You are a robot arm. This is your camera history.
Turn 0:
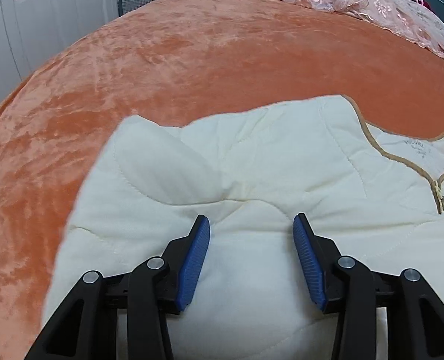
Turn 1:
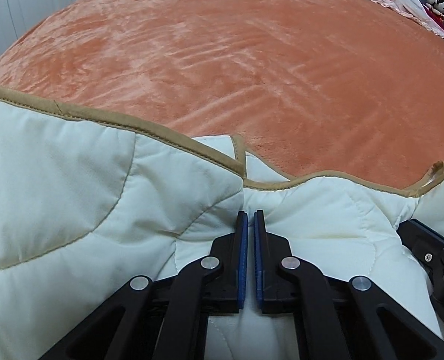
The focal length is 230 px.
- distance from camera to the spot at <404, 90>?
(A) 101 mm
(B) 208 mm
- B
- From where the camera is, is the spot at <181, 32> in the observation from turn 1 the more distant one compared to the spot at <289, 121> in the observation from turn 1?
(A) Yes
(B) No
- A
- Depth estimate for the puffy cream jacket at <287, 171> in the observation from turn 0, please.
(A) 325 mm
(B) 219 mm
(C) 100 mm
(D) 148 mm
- D
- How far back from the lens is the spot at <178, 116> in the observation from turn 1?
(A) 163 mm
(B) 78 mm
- A
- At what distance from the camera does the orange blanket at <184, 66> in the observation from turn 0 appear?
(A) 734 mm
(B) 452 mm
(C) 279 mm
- C
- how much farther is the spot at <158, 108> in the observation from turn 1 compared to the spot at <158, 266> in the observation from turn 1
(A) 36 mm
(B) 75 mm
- B
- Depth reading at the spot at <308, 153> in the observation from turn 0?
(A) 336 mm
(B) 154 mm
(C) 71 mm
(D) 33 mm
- B
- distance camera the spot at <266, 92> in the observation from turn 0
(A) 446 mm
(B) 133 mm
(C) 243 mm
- C
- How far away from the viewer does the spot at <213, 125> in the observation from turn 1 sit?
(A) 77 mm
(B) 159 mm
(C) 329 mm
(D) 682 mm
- B
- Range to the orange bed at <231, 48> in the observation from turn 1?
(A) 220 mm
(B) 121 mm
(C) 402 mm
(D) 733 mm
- A
